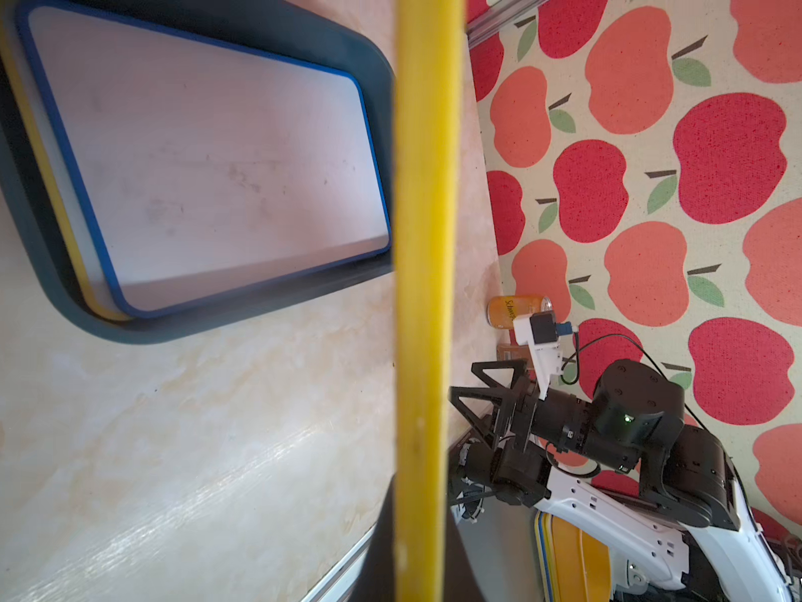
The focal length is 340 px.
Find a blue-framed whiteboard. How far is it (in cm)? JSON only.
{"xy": [216, 139], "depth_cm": 30.4}
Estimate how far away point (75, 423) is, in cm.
24.2
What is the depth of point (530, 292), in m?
0.787
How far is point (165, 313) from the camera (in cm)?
26.6
